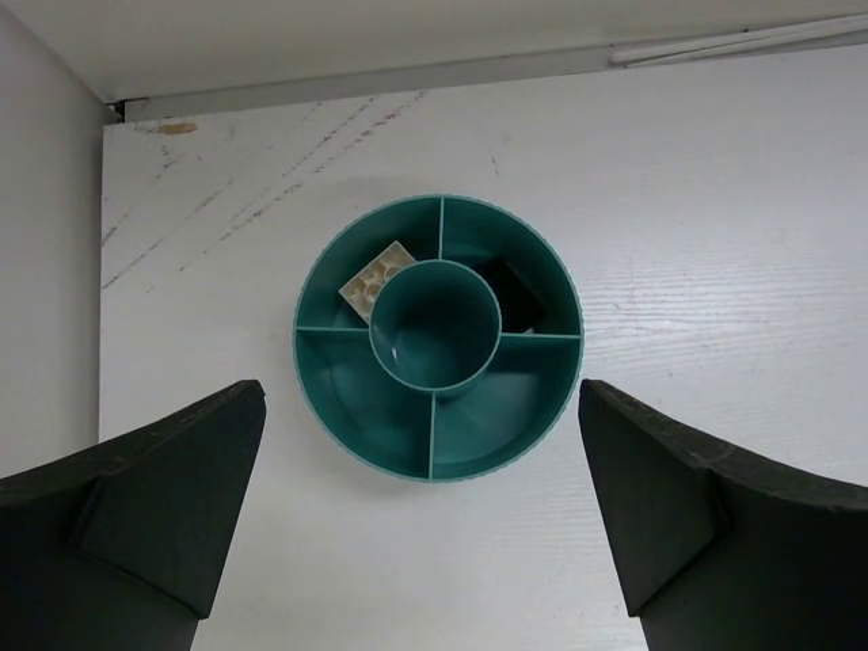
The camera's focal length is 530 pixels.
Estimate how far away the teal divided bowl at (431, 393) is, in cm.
27.3
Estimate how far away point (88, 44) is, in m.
0.369
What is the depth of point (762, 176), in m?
0.375
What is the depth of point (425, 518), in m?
0.346
